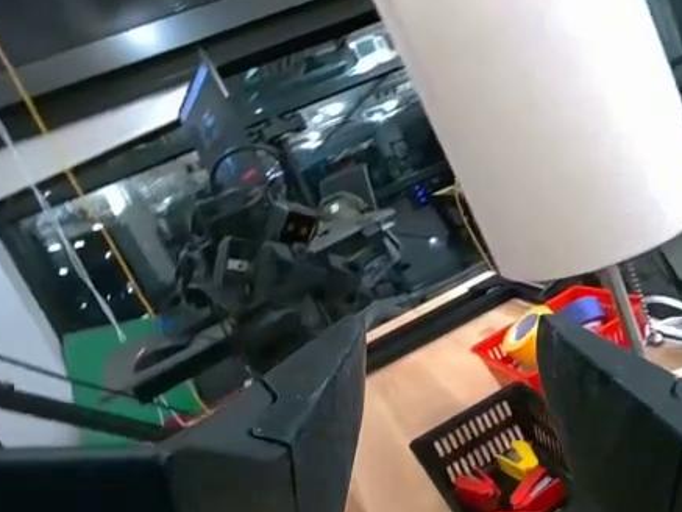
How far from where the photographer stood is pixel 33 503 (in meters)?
0.040

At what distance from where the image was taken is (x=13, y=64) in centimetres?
353.4

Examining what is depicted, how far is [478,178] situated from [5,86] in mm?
4069

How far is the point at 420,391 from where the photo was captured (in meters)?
0.622

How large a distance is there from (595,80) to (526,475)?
289 millimetres

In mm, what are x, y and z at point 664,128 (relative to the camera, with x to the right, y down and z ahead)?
(187, -74, 268)

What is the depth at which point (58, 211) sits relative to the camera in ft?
12.297

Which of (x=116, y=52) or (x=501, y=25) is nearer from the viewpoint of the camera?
(x=501, y=25)

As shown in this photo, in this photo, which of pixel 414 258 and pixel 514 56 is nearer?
pixel 514 56

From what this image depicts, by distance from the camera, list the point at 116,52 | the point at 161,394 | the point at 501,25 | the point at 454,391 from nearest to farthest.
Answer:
1. the point at 501,25
2. the point at 454,391
3. the point at 161,394
4. the point at 116,52

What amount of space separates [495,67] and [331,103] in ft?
12.609

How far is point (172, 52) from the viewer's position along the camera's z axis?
145.36 inches

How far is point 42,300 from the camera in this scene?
3.810 m

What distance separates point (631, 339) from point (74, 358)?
4038 millimetres

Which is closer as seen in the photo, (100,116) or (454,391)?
(454,391)

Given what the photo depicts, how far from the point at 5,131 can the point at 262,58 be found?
5.762 feet

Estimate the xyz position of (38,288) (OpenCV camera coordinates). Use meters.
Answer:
(-2.068, 0.219, 3.796)

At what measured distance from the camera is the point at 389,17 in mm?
312

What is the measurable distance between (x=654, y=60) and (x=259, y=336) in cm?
55.3

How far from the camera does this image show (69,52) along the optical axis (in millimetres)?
3569

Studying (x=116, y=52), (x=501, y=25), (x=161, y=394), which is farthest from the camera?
(x=116, y=52)

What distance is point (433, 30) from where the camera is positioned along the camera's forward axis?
0.944 ft

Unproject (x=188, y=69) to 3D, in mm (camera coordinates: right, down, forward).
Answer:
(-1066, -1325, 3728)
